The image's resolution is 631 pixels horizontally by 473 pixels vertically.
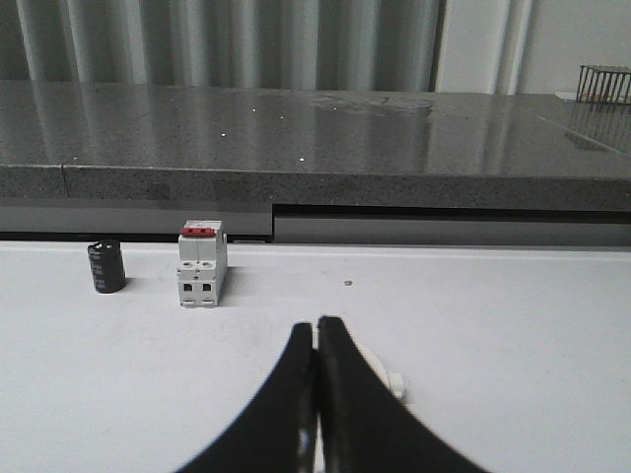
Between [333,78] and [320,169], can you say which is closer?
[320,169]

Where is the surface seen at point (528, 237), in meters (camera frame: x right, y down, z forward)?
(0.267, 0.016, 0.603)

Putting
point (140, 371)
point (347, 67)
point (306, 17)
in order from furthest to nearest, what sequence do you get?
point (347, 67) > point (306, 17) > point (140, 371)

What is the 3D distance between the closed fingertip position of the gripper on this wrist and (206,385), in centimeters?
28.4

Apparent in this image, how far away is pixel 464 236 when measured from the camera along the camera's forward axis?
0.60 m

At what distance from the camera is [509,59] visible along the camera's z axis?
1.07m

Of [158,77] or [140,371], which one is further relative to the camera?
[158,77]

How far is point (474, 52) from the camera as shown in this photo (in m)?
1.06

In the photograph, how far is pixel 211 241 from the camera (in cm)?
45.2

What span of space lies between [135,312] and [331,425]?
415mm

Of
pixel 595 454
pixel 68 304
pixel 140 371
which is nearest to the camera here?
pixel 595 454

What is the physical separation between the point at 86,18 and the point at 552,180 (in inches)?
36.35

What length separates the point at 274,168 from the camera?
55.0cm

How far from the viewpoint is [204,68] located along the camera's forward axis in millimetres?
1033

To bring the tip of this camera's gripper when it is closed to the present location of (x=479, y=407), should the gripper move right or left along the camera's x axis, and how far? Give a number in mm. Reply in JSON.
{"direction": "right", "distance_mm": 120}

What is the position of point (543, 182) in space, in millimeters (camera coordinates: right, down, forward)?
(258, -47, 546)

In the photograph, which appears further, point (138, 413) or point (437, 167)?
point (437, 167)

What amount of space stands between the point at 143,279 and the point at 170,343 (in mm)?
116

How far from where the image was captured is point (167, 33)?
1.02 m

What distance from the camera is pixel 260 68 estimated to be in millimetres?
1034

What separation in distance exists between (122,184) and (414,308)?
0.34m

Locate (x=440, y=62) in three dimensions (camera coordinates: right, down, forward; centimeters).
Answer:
(28.0, -35.6, 106.9)

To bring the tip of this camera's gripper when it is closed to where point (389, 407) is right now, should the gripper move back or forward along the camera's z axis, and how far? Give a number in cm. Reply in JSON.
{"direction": "back", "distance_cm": 4.1}

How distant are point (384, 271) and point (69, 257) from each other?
35.4cm

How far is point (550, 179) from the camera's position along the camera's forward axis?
0.55 m

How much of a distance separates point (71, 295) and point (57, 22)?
2.528 feet

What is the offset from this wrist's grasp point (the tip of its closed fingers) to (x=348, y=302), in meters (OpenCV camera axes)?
(0.033, 0.045, 0.366)
